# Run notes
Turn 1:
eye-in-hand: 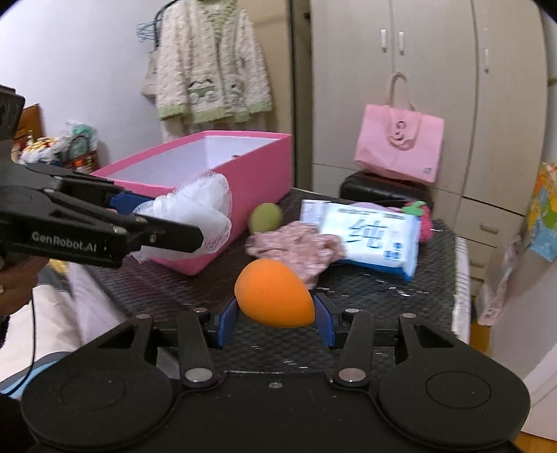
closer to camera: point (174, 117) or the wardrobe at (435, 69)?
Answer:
the wardrobe at (435, 69)
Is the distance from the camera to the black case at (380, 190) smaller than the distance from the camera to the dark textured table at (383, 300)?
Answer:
no
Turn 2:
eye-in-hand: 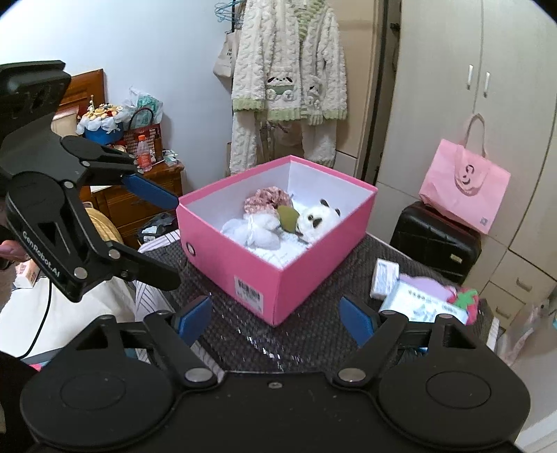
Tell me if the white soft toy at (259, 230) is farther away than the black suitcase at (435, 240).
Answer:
no
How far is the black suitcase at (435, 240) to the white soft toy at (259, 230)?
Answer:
71.9 cm
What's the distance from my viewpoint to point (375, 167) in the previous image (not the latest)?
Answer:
89.2 cm
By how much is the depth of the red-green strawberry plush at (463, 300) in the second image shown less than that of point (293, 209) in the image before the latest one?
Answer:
12.3 cm
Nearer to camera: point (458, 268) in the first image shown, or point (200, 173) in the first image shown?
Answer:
point (458, 268) in the first image shown
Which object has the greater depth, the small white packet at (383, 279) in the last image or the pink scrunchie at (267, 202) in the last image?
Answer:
the pink scrunchie
